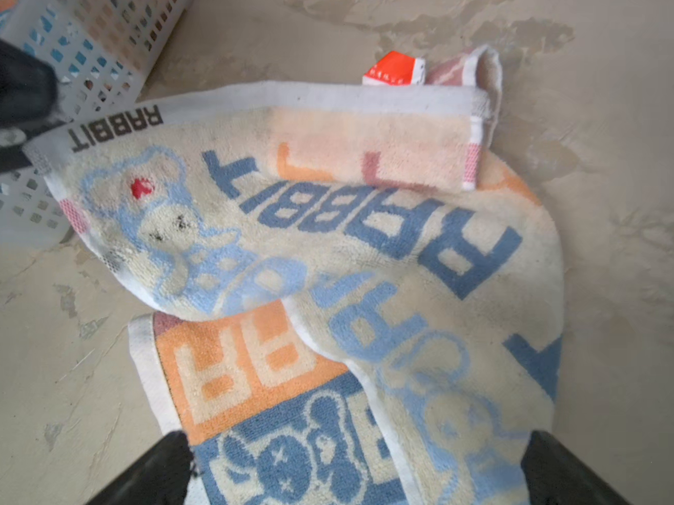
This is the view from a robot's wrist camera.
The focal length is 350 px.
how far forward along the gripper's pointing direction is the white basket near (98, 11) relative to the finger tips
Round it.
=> Something like 0.25 m.
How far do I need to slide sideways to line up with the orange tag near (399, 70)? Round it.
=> Around 0.03 m to the right.
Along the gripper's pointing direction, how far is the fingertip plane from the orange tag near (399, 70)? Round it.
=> 0.16 m or so.
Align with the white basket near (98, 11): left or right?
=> Should be left.
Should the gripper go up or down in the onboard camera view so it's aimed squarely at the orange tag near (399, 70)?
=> Go up to aim at the orange tag near (399, 70).
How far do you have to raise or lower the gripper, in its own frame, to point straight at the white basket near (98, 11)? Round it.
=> Jog 0.13 m up.
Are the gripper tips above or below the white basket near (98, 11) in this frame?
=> The gripper tips appear below the white basket near (98, 11) in the frame.
